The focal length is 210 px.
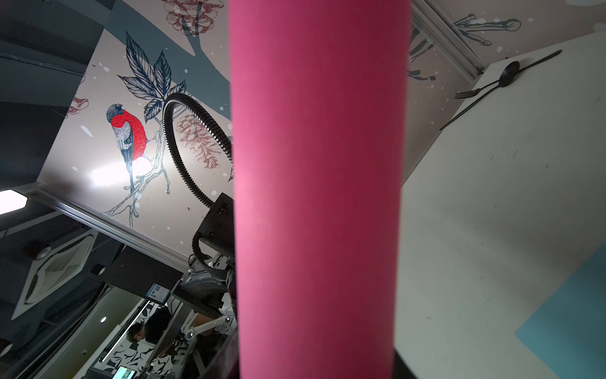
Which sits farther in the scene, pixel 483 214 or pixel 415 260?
pixel 415 260

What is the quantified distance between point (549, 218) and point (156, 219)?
953mm

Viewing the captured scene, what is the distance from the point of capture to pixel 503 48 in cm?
57.4

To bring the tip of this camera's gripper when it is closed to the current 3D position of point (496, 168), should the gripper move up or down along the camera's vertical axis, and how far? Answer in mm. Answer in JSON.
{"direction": "up", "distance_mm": 86}

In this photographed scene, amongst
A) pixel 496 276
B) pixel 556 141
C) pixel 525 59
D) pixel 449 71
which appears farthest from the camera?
pixel 449 71

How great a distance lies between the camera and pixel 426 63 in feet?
2.21

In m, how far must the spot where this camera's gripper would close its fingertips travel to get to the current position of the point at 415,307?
0.44

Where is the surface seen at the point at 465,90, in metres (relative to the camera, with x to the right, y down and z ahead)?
(0.531, -0.296, 0.701)

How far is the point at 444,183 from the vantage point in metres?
0.53

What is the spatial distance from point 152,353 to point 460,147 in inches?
49.70

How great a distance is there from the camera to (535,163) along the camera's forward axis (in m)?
0.38

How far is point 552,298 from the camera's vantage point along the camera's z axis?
27.7 centimetres

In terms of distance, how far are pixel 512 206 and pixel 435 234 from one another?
14.4 cm

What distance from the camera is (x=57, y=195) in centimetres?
65.4

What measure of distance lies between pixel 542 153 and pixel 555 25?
1.020 feet

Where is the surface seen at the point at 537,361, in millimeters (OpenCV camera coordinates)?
(286, 200, 261)

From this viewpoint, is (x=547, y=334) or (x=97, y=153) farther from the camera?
(x=97, y=153)

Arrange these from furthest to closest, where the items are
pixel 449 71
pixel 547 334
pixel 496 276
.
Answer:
1. pixel 449 71
2. pixel 496 276
3. pixel 547 334

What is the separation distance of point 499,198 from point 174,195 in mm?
849

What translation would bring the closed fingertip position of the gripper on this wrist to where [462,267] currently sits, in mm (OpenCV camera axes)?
(287, 87, 297)

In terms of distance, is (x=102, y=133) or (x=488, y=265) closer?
(x=488, y=265)

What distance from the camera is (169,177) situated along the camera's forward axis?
68.6 cm

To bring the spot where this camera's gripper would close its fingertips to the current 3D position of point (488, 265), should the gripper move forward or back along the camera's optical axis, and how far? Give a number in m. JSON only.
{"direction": "forward", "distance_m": 0.263}

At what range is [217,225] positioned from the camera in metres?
0.24

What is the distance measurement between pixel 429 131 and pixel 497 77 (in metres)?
0.21

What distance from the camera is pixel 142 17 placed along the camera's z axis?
0.58m

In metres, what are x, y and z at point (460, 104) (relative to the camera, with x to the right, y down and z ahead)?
(0.488, -0.241, 0.661)
